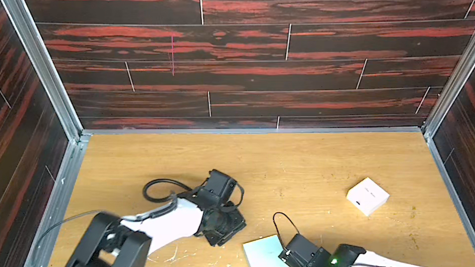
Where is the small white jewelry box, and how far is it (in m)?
(367, 197), 1.030 m
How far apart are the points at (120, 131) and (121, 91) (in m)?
0.170
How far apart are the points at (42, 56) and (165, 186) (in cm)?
49.8
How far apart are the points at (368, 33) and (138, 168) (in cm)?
75.7
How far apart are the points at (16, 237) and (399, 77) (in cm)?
114.4
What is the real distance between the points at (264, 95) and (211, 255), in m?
0.505
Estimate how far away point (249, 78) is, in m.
1.084
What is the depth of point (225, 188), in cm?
79.3
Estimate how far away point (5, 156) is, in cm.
88.7
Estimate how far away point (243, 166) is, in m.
1.136
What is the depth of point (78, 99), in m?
1.153
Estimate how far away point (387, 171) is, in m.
1.126
